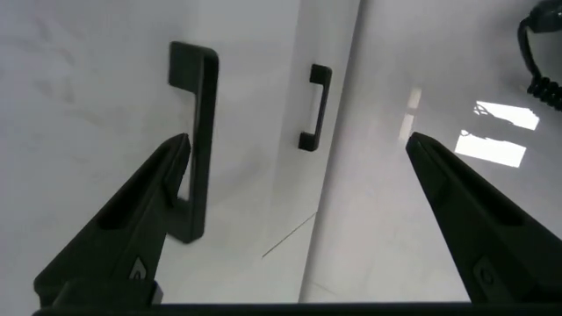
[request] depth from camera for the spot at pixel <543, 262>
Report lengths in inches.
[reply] 2.7in.
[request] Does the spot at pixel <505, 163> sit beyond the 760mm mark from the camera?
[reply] Nope.
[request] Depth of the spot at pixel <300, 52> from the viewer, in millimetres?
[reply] 288mm.
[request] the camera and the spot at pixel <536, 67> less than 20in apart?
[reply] Yep.
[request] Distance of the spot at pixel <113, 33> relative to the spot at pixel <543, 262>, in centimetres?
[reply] 18.4cm.
